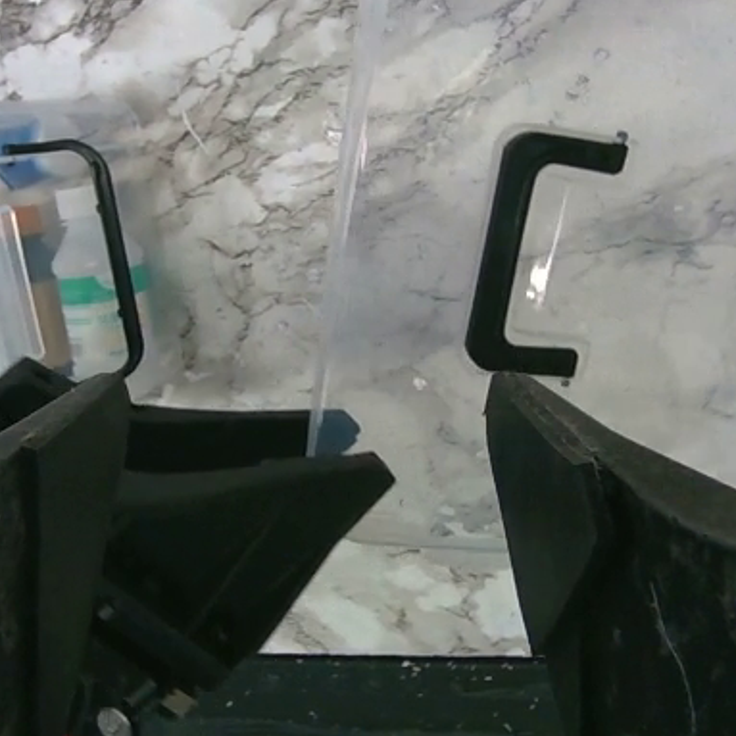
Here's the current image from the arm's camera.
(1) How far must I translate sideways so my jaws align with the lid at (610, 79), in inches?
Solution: Right: 4.6 in
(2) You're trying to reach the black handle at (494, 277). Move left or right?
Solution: Right
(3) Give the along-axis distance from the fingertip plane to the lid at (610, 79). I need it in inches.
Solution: 6.9 in
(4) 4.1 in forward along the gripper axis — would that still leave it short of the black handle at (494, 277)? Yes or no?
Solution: No
